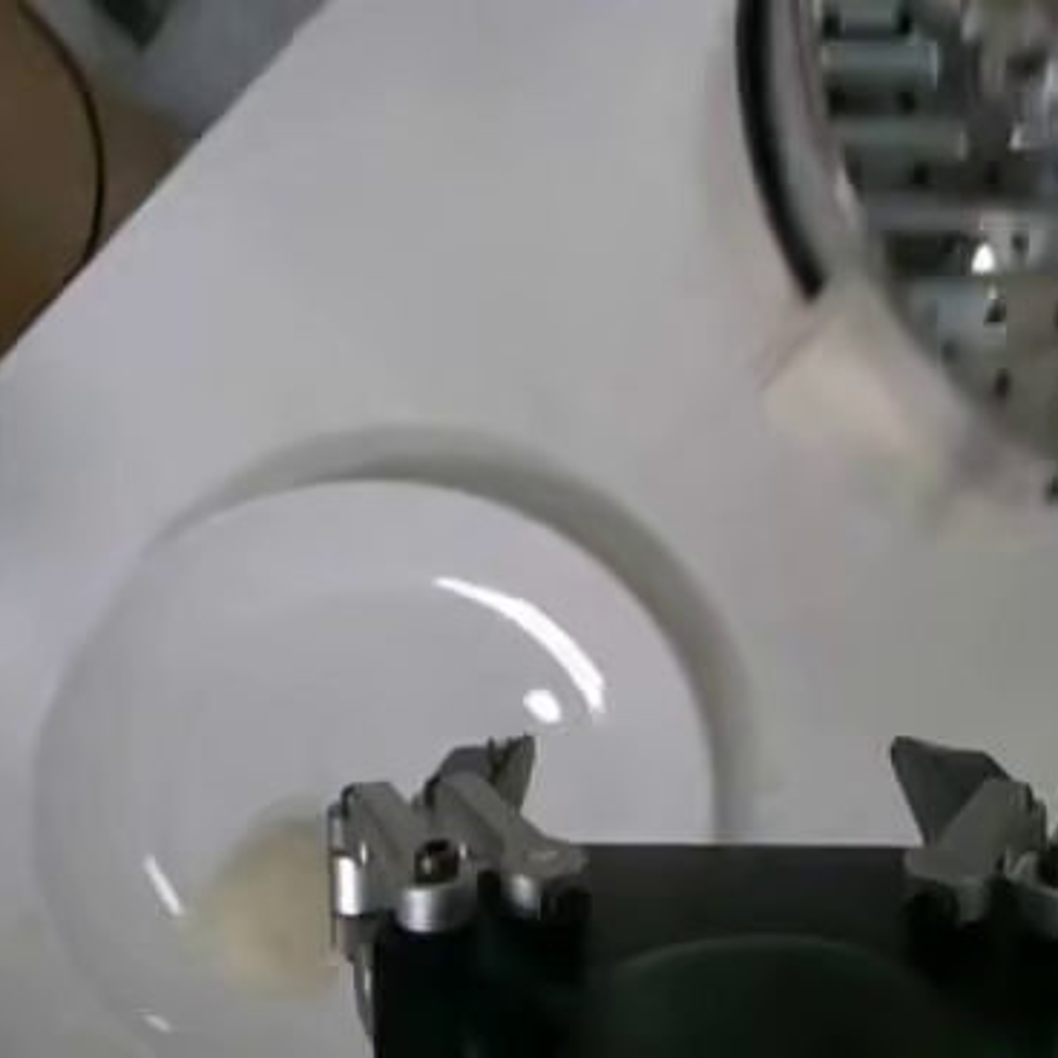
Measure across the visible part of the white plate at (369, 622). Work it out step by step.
True size ≈ 30.7 cm
Edge pixels: (59, 923), (617, 579)
Size in the image = sqrt((617 - 59)^2 + (923 - 579)^2) = 656 px
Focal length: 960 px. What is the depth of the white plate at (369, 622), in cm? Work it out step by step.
Depth = focal length * true size / size in the image = 960 * 30.7 / 656 = 44.9 cm
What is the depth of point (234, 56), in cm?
87.9
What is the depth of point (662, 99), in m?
0.444
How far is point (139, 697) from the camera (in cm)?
43.8
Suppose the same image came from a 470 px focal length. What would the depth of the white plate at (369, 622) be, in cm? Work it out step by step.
Depth = focal length * true size / size in the image = 470 * 30.7 / 656 = 22.0 cm
